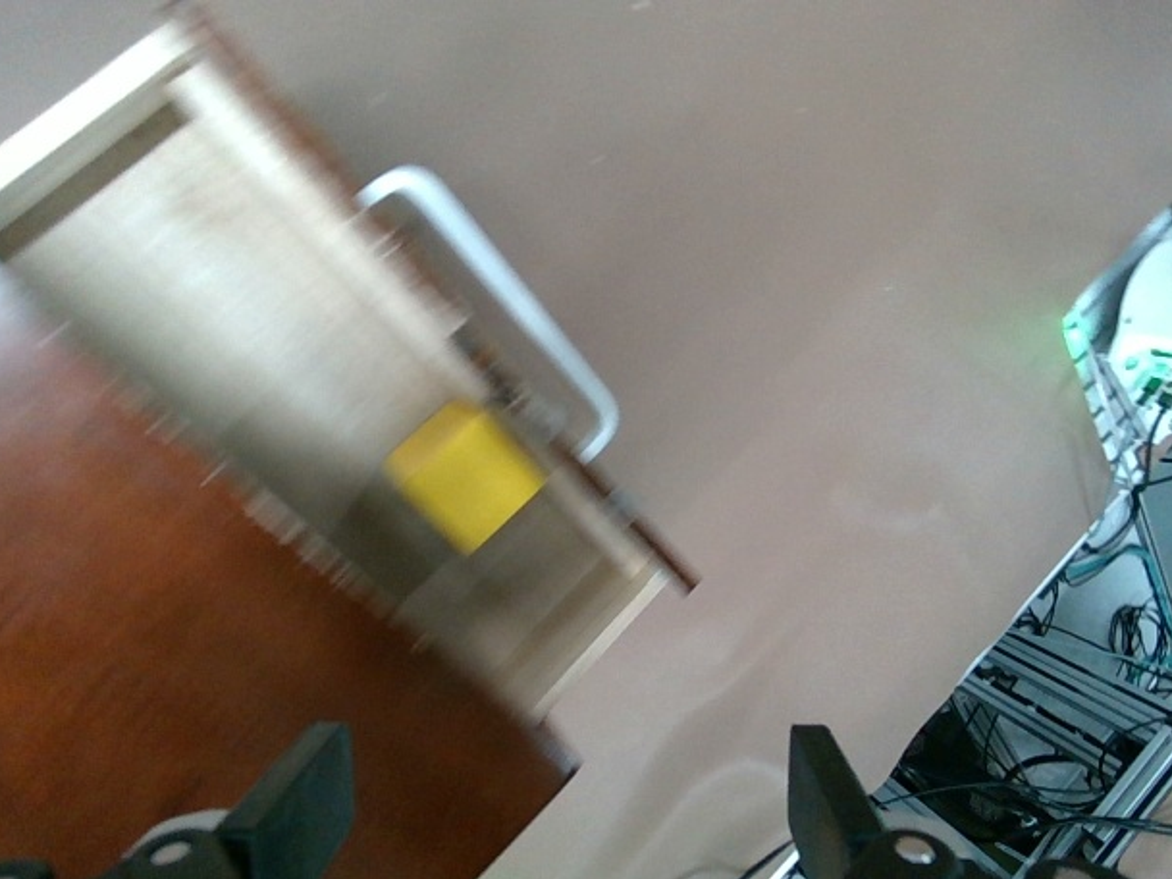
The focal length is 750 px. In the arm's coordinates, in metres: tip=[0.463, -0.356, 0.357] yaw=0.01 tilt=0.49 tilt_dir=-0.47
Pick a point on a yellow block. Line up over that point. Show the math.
Yellow block: pixel (459, 467)
Where the gripper would land: (389, 471)
Error right in the picture ≈ 0.028 m
Error up in the picture ≈ 0.006 m
Picture right, in the arm's axes = (cos(yaw), sin(yaw)) = (cos(0.01), sin(0.01)) = (1.000, 0.010)
Picture up, in the arm's axes = (-sin(yaw), cos(yaw)) = (-0.010, 1.000)
Move = error right * picture right + error up * picture up = 0.028 * (1.000, 0.010) + 0.006 * (-0.010, 1.000) = (0.028, 0.006) m
Target = tip + move = (0.463, -0.356) + (0.028, 0.006) = (0.491, -0.350) m
Distance to move = sqrt(0.028^2 + 0.006^2) = 0.029 m
Already lined up (within 0.02 m)? 0.029 >= 0.02, so no
